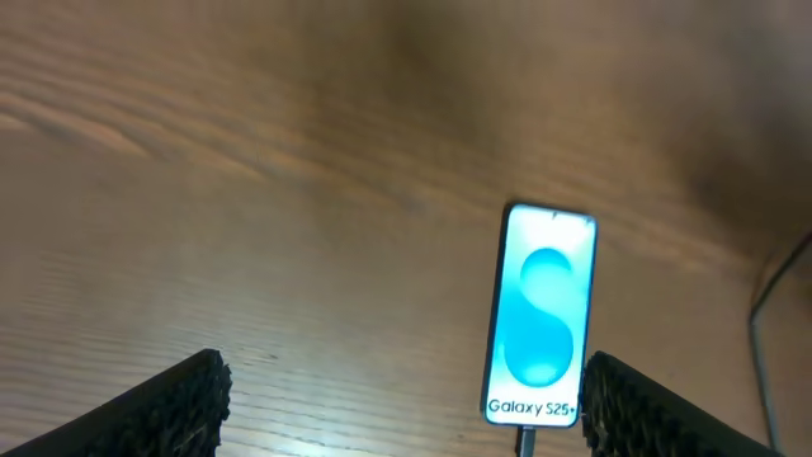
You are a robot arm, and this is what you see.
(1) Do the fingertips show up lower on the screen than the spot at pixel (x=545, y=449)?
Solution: No.
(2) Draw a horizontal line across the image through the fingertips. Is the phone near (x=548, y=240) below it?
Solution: No.
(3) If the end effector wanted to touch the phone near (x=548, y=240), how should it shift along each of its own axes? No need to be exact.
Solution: Right by 0.10 metres, down by 0.07 metres, forward by 0.20 metres.
